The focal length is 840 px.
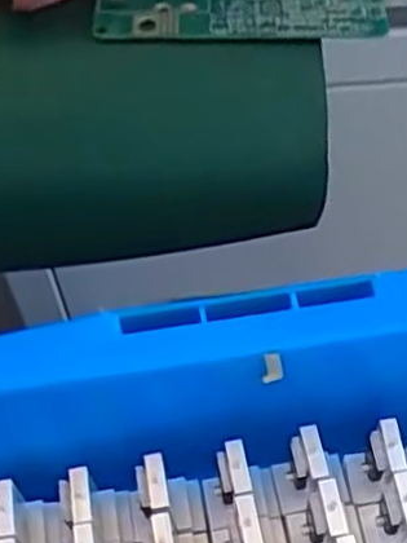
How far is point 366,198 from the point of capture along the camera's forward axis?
72.0cm

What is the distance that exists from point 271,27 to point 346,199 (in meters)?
0.362

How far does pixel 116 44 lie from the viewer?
37.5 centimetres

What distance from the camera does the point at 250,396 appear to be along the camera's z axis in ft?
1.154

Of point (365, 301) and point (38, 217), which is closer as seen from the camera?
point (365, 301)

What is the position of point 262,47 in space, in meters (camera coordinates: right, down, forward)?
(0.026, -0.092, 0.371)

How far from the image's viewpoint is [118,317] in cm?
35.4

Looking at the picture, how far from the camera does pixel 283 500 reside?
1.215 feet

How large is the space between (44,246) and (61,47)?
0.284 feet

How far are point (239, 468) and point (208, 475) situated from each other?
33 millimetres

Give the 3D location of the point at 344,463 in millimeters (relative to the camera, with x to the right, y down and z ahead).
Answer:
(66, 90, 384)

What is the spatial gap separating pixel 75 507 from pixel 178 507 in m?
0.052

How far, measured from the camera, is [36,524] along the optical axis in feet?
1.250

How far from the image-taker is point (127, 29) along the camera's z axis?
0.374 m

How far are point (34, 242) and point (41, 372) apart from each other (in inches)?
3.27

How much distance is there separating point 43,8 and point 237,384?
0.569 feet

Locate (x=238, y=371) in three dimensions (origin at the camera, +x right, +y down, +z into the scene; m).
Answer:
(0.014, 0.041, 0.345)

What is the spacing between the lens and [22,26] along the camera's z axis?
377 millimetres

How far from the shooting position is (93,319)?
0.355 m
